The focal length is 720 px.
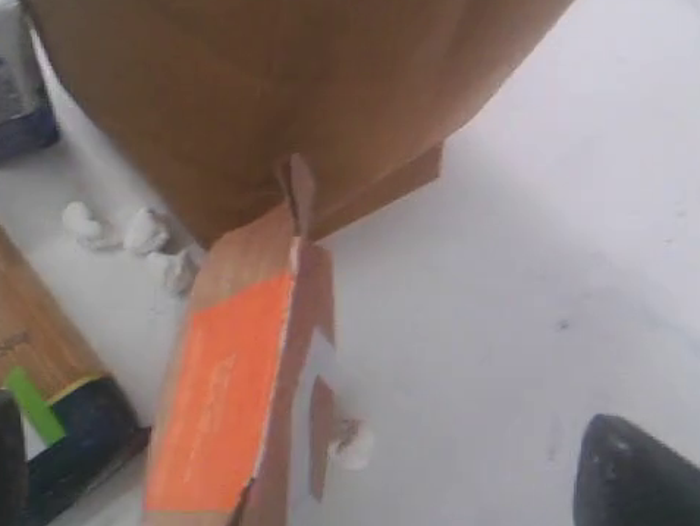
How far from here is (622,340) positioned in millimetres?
394

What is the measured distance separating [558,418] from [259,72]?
236mm

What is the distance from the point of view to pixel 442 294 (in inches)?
15.10

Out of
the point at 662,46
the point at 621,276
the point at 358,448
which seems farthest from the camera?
the point at 662,46

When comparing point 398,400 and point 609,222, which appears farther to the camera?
point 609,222

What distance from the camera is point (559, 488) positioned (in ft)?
0.353

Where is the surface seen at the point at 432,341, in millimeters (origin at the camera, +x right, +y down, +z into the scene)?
(42, 40, 370)

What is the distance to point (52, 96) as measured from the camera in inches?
15.05

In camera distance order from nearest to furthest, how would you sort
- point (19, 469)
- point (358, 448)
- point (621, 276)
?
point (19, 469), point (358, 448), point (621, 276)

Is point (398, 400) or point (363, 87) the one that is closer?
point (363, 87)

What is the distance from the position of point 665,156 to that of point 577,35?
9.9cm

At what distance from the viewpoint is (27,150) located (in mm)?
361

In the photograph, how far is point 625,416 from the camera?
37.4cm

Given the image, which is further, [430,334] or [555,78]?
[555,78]

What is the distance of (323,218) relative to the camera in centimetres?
34.6

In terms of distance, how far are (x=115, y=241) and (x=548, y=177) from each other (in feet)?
0.813

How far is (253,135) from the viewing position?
258mm

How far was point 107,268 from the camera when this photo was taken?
0.349m

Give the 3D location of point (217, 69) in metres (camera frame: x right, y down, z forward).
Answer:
(-0.042, -0.062, 0.229)

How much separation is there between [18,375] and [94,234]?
0.303 ft

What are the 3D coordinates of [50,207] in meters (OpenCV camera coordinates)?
(-0.150, -0.028, 0.356)

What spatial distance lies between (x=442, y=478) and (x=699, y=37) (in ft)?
1.184

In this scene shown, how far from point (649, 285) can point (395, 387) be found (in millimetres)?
161
